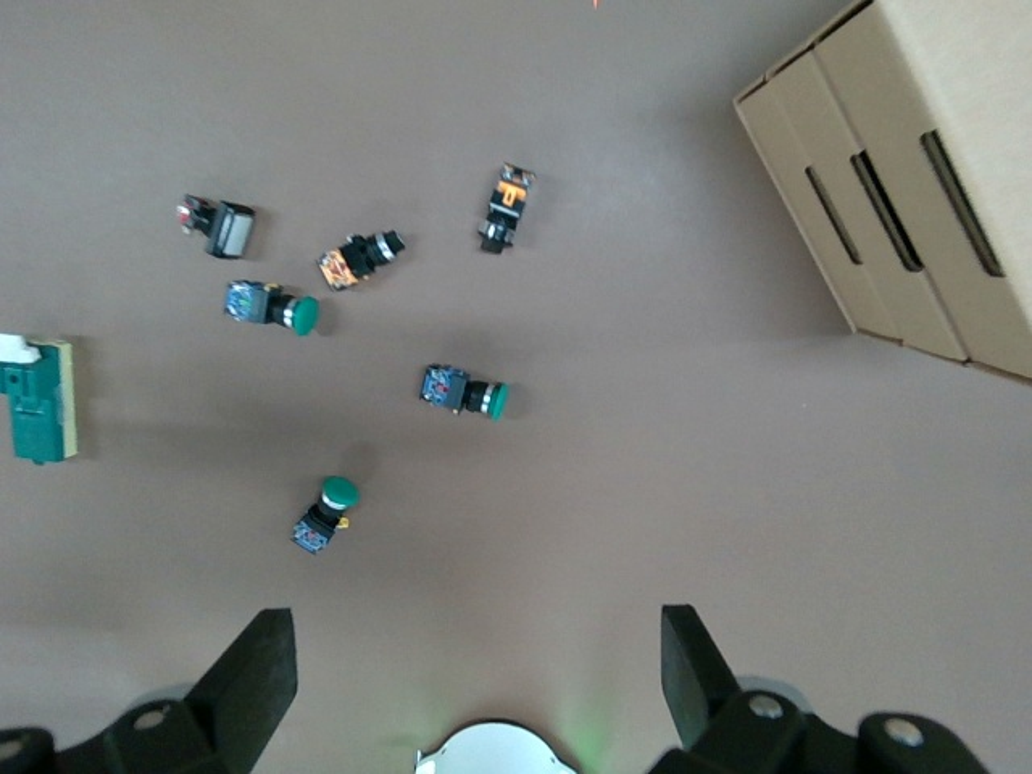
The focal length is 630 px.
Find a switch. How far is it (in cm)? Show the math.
Location: (36, 405)
Endpoints: (34, 340), (41, 463)
Span in pixels = √((41 − 34)² + (463 − 340)²) = 123 px
True span ≈ 12.6 cm
Distance = focal length × true span / span in pixels = 630 × 12.6 / 123 = 64.5 cm
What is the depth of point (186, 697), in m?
0.11
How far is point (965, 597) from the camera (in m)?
0.64
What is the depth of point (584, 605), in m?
0.67
